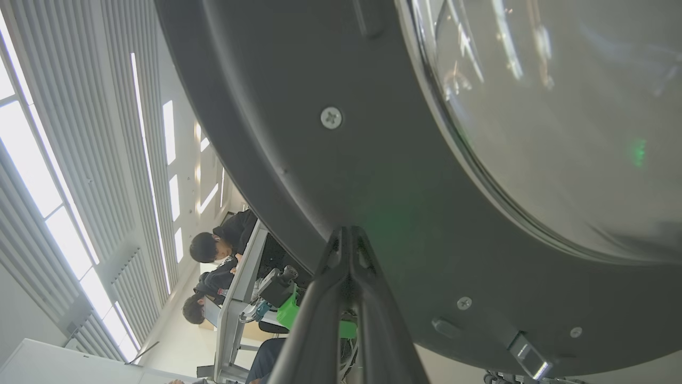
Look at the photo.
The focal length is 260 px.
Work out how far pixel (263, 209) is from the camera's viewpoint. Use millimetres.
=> 104
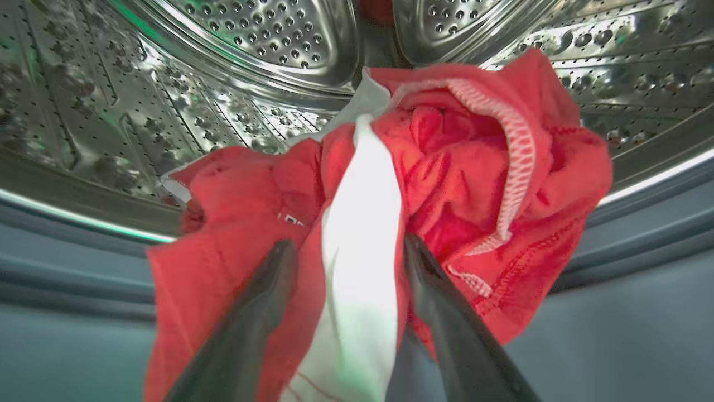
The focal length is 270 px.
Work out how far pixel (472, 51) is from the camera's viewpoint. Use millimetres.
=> 289
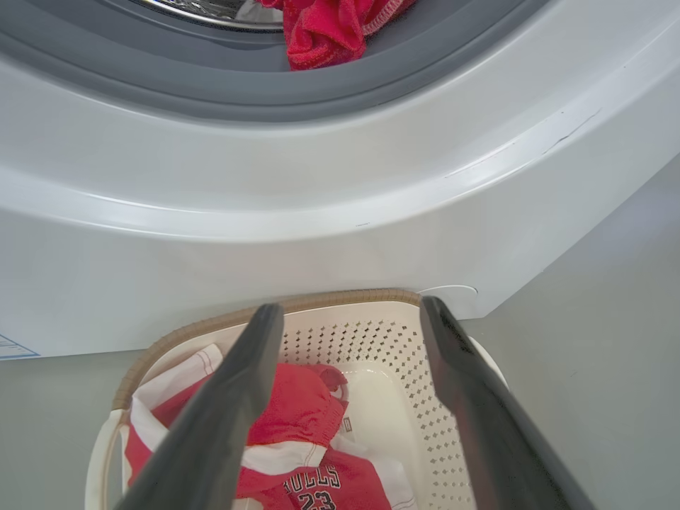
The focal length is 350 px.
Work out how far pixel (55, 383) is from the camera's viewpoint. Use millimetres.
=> 365
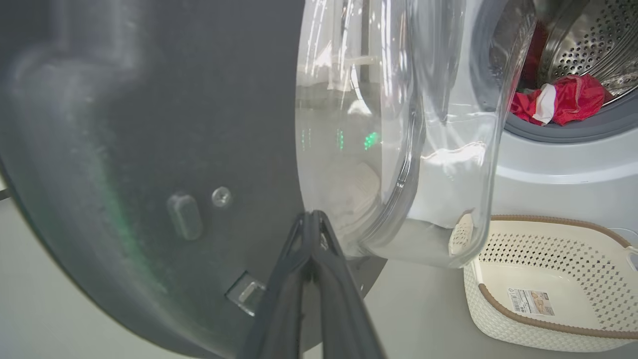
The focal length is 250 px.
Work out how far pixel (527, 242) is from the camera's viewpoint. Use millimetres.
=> 488
